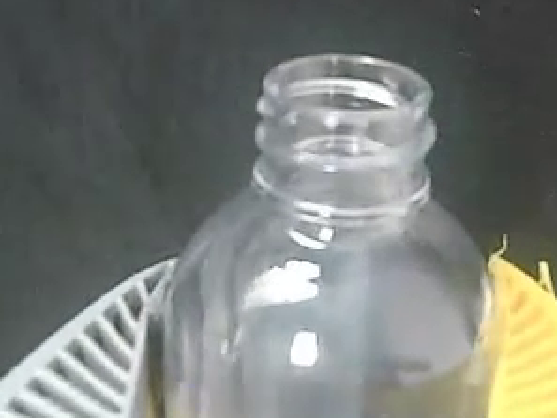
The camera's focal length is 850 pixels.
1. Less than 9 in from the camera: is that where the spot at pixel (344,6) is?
yes
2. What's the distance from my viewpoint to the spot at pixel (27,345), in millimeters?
225 mm
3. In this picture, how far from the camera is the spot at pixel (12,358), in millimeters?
227 mm
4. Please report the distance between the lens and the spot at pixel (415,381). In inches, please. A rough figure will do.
4 in
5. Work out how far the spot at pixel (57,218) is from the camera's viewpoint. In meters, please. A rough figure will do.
0.21 m
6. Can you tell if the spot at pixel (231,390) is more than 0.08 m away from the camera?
yes
